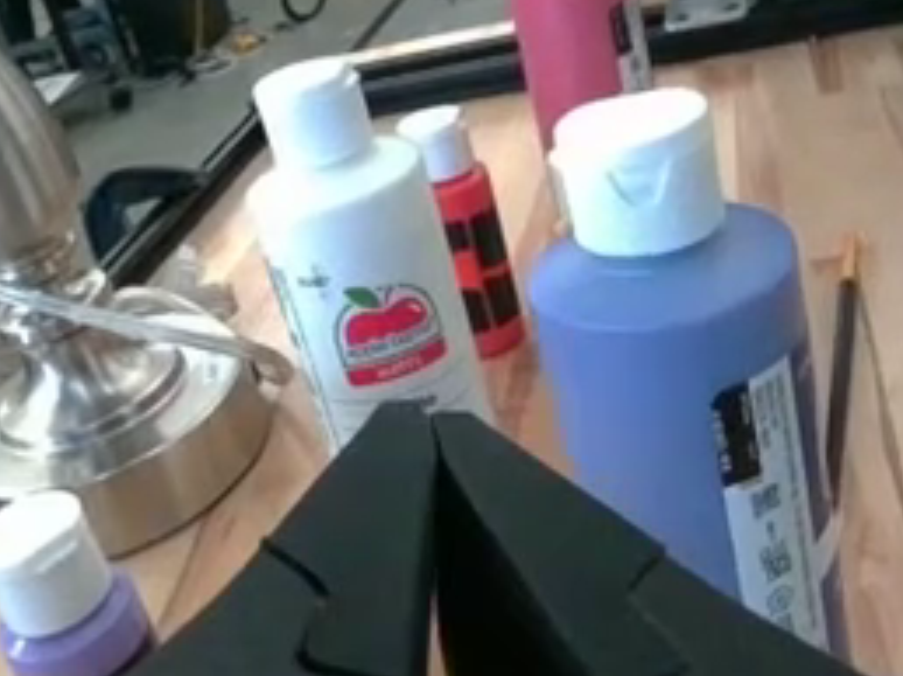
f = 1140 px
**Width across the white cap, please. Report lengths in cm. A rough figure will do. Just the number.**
3

